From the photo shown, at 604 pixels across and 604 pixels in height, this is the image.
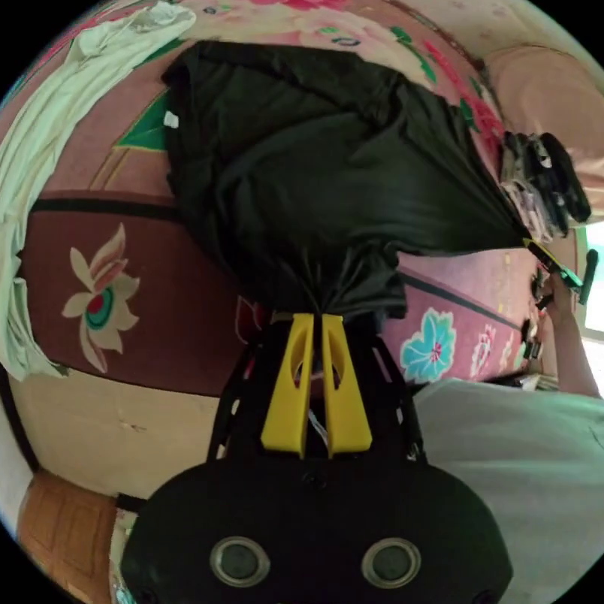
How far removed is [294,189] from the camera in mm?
203

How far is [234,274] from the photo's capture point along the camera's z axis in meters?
0.193

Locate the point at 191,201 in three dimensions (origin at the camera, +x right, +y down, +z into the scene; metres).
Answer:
(-0.102, -0.093, 0.170)

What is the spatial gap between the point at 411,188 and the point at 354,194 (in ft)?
0.291

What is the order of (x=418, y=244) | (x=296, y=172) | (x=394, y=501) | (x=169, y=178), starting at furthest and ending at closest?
(x=418, y=244)
(x=296, y=172)
(x=169, y=178)
(x=394, y=501)

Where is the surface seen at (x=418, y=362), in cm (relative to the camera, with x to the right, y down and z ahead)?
(18.7, 9.5, 29.9)

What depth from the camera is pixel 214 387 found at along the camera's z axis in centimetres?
20.4

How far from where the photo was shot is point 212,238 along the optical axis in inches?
6.91

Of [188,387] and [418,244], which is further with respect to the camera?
[418,244]

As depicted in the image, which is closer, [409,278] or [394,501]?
[394,501]

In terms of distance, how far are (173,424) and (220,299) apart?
16.8 cm

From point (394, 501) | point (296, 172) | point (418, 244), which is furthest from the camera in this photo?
point (418, 244)

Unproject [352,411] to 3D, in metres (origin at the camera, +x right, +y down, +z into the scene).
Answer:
(0.017, 0.038, 0.066)

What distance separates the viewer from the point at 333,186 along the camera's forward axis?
0.215m

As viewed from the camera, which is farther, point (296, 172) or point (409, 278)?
point (409, 278)

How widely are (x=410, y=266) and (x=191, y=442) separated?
38.0 centimetres

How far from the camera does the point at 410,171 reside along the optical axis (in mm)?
233

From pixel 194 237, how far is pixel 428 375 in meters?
0.398

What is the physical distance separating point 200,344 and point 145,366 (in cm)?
6.7

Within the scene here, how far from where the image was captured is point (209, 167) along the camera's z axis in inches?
6.79

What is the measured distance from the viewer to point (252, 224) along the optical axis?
19.2cm

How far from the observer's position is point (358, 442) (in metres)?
0.056

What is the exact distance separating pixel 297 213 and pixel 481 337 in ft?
1.608
